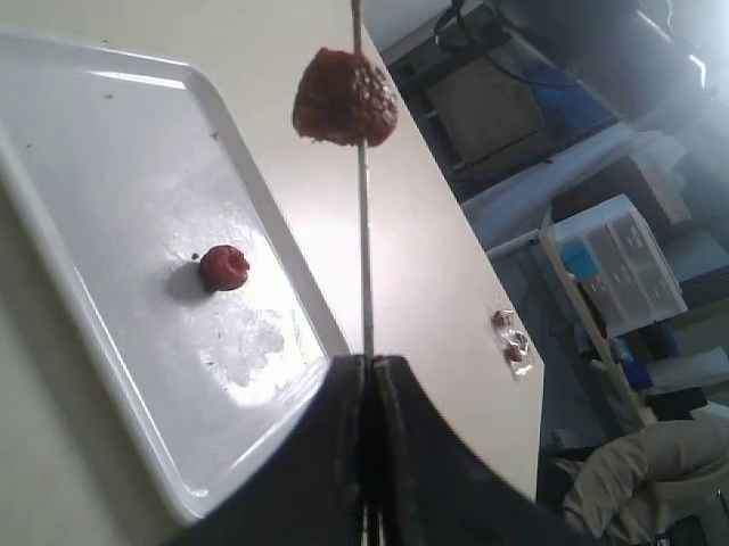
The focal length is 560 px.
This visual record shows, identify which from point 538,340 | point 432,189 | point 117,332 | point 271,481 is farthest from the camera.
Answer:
point 538,340

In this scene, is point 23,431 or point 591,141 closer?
point 23,431

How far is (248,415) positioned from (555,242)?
1.59 meters

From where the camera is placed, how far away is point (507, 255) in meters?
2.01

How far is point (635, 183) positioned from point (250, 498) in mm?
2285

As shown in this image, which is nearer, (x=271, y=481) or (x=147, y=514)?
(x=271, y=481)

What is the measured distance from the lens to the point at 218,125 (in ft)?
1.31

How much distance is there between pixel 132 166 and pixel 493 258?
1818mm

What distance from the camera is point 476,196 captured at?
236.9 centimetres

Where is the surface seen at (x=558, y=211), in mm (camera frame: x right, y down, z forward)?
(750, -140, 2155)

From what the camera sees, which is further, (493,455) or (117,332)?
(493,455)

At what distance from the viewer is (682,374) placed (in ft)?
6.12

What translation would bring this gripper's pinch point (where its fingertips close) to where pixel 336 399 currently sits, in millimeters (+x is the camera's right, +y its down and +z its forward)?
(-6, -6, -25)

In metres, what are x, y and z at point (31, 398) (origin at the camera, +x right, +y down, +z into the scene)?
(-0.125, 0.057, 0.214)

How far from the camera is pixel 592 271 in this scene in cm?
172.7

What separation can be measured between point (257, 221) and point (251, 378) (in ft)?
0.39

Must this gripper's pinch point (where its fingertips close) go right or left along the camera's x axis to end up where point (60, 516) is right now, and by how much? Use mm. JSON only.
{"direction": "left", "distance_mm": 111}

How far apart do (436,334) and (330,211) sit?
7.36 inches

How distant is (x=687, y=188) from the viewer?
7.085ft

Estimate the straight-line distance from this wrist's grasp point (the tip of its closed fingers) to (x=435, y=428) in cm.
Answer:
3.6

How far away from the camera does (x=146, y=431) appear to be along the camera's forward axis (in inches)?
9.38

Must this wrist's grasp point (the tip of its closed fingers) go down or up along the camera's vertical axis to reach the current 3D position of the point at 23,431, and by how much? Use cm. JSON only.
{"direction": "down", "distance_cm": 3.6}

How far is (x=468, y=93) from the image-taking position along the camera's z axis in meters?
3.53

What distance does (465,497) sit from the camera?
67 mm

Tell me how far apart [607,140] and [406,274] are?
1.85 m

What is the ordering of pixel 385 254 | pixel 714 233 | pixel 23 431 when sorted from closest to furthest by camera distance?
1. pixel 23 431
2. pixel 385 254
3. pixel 714 233

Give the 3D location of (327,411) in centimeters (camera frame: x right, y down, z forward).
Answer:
(-0.6, 2.7, 9.1)
